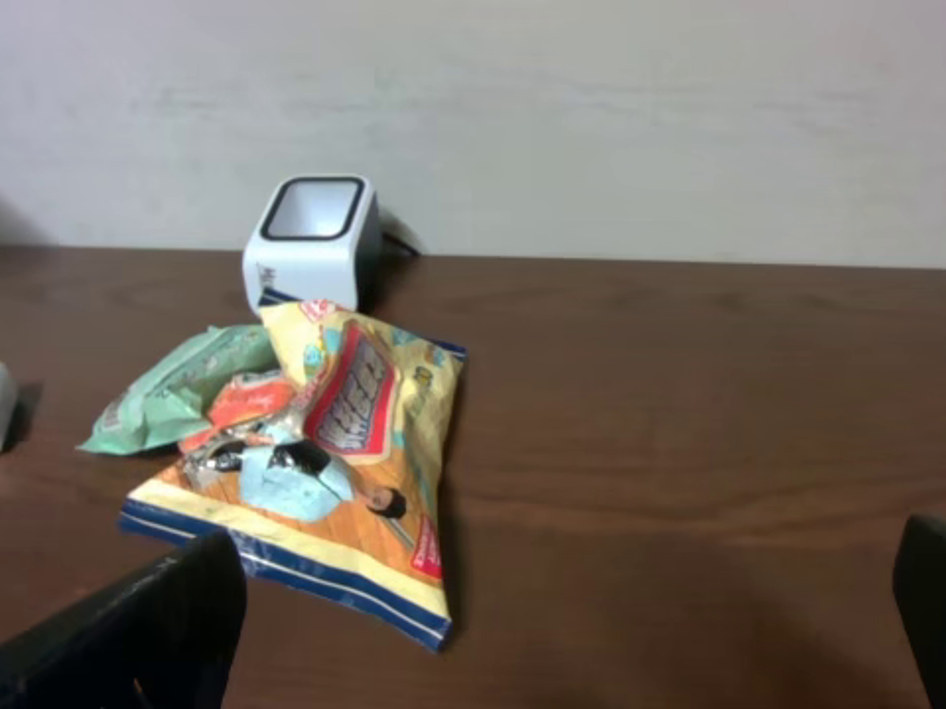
[INFO] the teal packet located at (x=154, y=414) side relative to gripper (left/right): Left.
[INFO] the teal packet located at (x=154, y=414) approach depth from the jaw tips: 23 cm.
